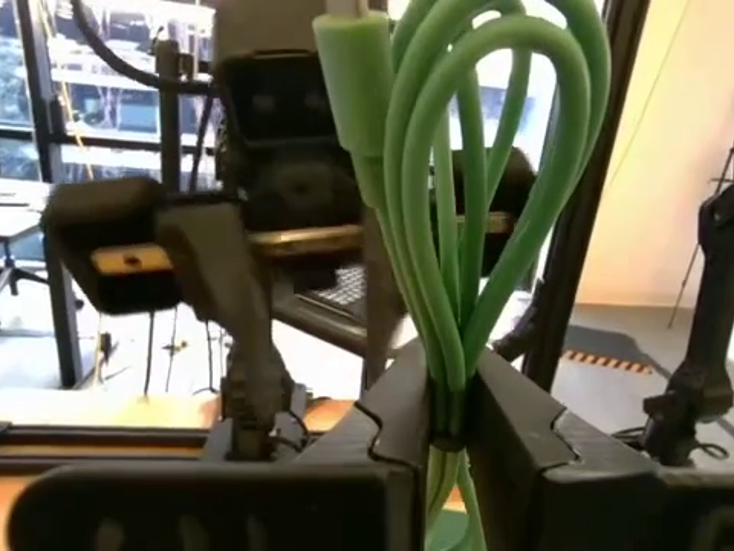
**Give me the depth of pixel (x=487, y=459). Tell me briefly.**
Maybe 3.0 inches.

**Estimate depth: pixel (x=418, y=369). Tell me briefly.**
Maybe 3.5 inches.

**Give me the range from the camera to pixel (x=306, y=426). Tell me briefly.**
The depth is 28.9 inches.

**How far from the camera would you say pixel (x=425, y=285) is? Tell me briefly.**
About 3.2 inches.

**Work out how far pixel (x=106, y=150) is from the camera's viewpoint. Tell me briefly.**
126.1 inches, roughly.

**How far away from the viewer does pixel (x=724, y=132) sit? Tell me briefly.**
It's 113.9 inches away.

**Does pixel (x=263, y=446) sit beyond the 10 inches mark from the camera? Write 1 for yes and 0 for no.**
1

